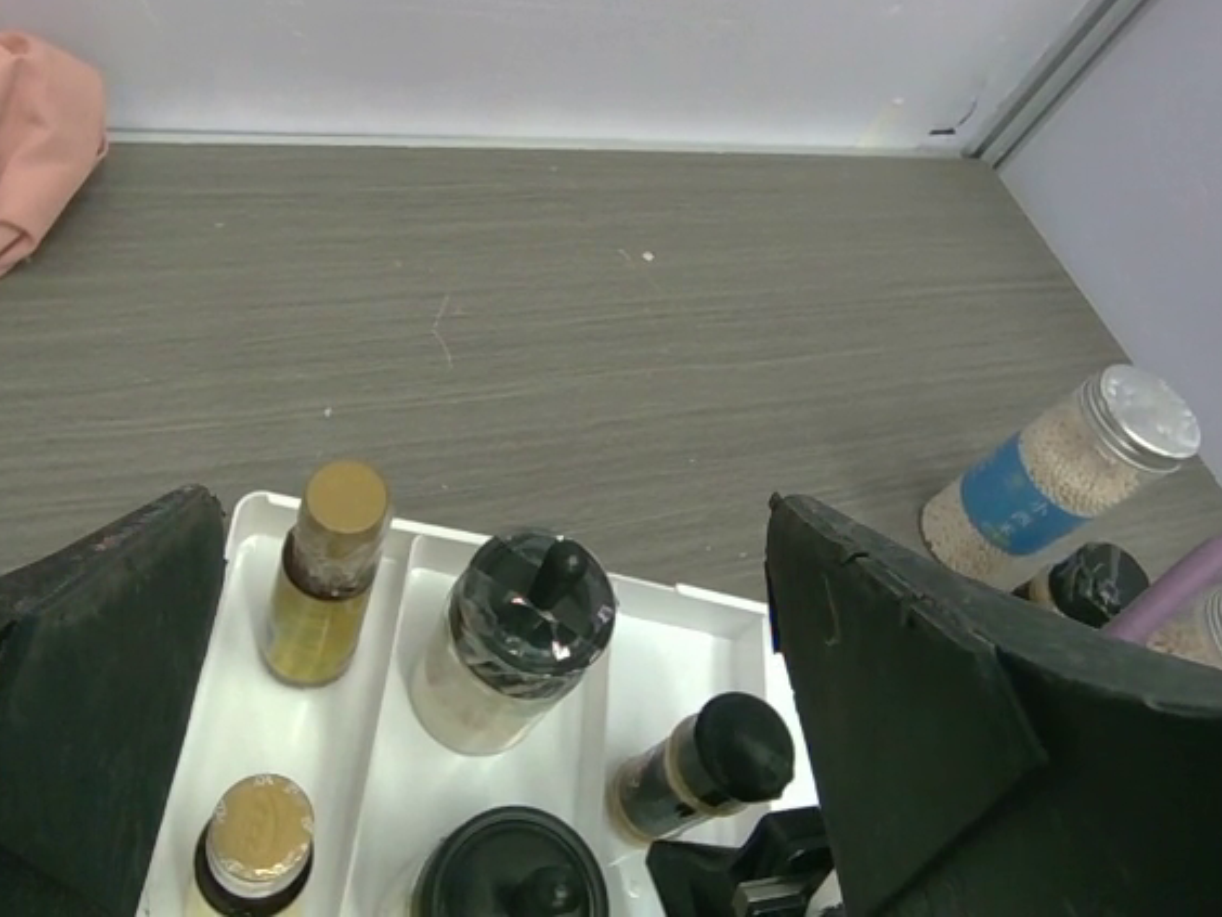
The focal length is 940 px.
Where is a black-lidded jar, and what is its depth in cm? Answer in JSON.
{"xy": [716, 766], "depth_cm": 35.1}
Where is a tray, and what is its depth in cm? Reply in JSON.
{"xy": [339, 738], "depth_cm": 41.8}
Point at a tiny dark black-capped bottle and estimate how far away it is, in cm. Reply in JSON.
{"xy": [1093, 582], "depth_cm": 45.2}
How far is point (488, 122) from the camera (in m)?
0.69
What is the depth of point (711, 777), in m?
0.35
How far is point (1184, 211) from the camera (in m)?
0.72
